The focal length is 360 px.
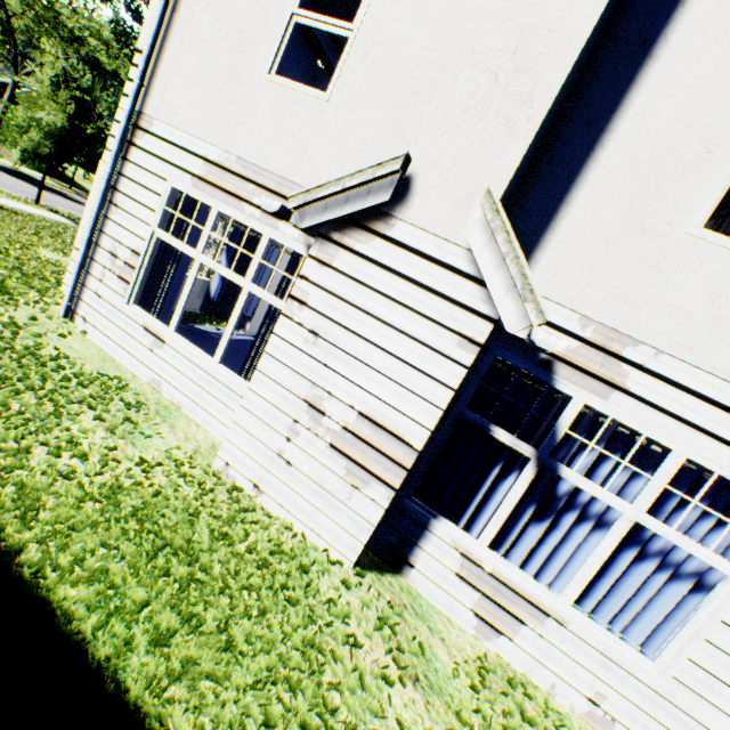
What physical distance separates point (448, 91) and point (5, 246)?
406 inches

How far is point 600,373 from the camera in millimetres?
3496

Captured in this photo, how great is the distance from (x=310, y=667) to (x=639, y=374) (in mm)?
3693

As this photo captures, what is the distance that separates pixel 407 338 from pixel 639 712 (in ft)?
13.8

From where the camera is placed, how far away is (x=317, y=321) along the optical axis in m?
3.84

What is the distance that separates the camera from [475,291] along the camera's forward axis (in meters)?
3.29

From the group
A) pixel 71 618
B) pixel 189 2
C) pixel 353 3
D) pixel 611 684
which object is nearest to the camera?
pixel 71 618

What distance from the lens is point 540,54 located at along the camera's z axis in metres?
3.04

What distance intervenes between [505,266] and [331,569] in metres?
3.30

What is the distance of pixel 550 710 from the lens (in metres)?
3.56

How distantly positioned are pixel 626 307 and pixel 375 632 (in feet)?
12.3

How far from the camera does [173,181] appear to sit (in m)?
5.19

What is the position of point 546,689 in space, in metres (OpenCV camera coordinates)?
(1.87, 3.34, 3.76)

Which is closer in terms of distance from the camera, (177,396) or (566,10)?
(566,10)

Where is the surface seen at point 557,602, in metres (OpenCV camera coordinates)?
(1.97, 2.43, 3.73)

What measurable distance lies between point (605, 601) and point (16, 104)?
89.7 meters

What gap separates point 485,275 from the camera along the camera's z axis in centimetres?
316

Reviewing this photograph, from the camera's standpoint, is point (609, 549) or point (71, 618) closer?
point (71, 618)

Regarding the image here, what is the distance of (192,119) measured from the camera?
505 cm

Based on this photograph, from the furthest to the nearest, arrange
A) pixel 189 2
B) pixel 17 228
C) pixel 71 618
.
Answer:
pixel 17 228 > pixel 189 2 > pixel 71 618

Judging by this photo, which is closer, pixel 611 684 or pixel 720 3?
pixel 720 3

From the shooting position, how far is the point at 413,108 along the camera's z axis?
4012 millimetres

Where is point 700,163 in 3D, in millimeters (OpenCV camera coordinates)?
(2928, -1755, 3182)
